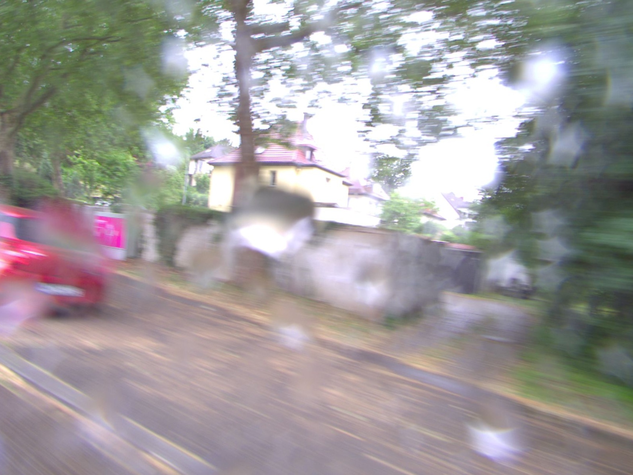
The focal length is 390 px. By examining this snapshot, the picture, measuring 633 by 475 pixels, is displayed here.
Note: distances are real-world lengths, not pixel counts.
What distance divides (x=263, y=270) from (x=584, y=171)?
6891mm

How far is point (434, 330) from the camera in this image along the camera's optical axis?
1000cm

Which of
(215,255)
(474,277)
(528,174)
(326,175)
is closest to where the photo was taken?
(528,174)

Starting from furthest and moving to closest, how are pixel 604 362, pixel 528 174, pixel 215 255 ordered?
pixel 215 255 → pixel 528 174 → pixel 604 362

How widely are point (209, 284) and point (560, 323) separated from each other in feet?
29.6

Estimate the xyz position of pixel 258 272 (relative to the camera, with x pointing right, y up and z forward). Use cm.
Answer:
(-142, -83, 963)

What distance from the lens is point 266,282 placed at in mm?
9699

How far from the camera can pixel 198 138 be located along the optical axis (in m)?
14.7

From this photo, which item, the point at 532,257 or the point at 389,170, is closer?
the point at 532,257

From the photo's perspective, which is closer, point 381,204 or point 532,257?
point 532,257

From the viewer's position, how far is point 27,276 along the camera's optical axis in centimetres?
524

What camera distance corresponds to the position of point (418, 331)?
9.69 metres

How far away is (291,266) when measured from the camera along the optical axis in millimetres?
10838

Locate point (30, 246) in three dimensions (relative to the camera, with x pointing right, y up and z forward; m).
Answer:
(-3.83, -0.12, 5.33)

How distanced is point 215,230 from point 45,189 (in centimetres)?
1208

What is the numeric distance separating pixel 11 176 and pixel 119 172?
951 centimetres

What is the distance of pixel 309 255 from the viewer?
414 inches

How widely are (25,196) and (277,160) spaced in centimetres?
2123

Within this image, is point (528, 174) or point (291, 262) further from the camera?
point (291, 262)

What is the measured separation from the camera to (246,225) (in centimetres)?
963

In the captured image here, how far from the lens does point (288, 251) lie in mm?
10899

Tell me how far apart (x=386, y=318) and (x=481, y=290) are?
13137 mm

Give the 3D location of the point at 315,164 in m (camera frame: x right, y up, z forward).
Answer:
(-0.02, 7.03, 39.30)
